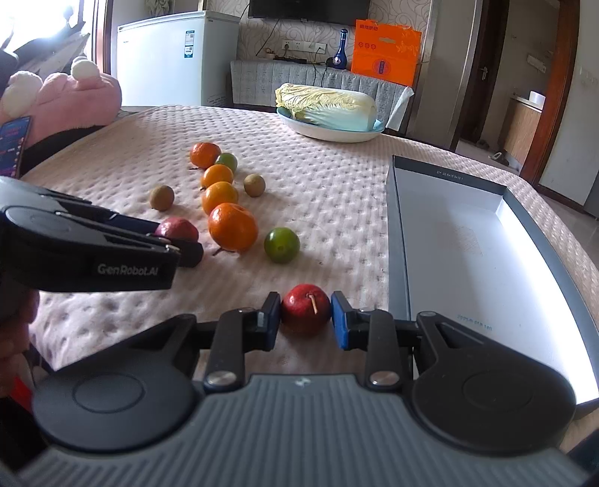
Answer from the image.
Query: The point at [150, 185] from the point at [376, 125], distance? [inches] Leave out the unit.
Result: 15.6
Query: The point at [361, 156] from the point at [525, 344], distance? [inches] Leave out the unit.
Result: 13.6
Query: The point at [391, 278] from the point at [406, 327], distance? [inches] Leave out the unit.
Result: 4.6
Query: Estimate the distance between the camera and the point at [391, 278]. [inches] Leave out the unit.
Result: 7.8
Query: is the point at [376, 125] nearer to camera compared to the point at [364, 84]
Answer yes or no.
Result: Yes.
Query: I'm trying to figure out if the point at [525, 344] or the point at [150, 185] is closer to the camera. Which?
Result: point at [525, 344]
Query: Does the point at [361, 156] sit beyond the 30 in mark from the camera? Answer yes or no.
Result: No.
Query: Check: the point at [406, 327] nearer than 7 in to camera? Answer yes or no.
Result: Yes.
